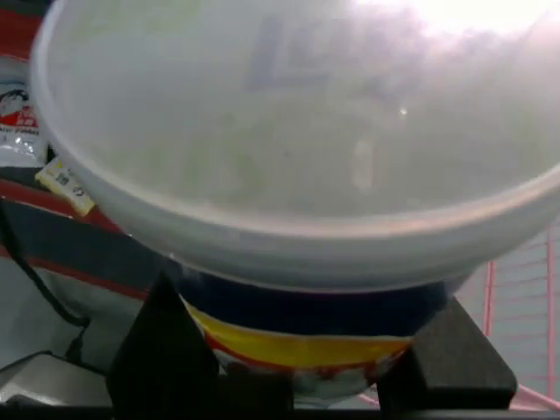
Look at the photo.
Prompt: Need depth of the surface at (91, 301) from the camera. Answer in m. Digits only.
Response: 1.071

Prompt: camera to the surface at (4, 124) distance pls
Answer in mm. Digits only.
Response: 679

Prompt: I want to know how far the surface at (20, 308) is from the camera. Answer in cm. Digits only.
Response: 103.9

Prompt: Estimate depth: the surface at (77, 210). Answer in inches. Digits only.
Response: 26.1

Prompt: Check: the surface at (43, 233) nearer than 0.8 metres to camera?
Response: No.

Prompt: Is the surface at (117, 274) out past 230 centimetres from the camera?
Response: No.

